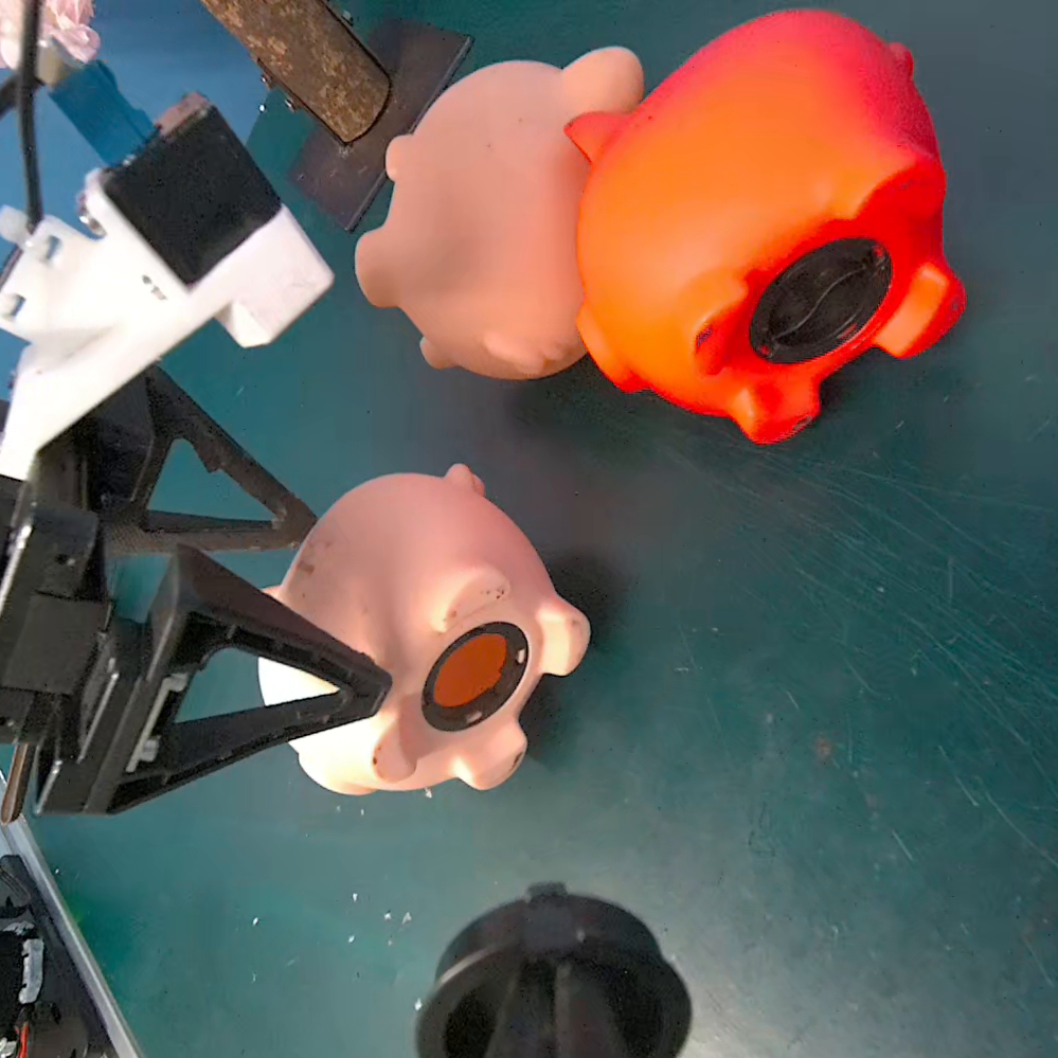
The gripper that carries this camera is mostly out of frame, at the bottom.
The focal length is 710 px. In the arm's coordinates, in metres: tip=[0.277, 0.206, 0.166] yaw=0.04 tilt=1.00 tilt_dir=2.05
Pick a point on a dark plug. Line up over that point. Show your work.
Dark plug: pixel (465, 1024)
Where the gripper would land: (822, 971)
Error right in the image ~ -0.010 m
Error up in the image ~ -0.003 m
Image right, in the arm's axes = (cos(yaw), sin(yaw)) = (cos(0.04), sin(0.04)) = (0.999, 0.040)
Image up, in the arm's axes = (-sin(yaw), cos(yaw)) = (-0.040, 0.999)
Move = error right * image right + error up * image up = -0.010 * (0.999, 0.040) + (-0.003) * (-0.040, 0.999) = (-0.010, -0.003) m
New position = tip + move = (0.277, 0.206) + (-0.010, -0.003) = (0.267, 0.203) m
Length of the move = sqrt((-0.010)**2 + (-0.003)**2) = 0.010 m
Already lined up (within 0.02 m)? 0.010 < 0.02, so yes
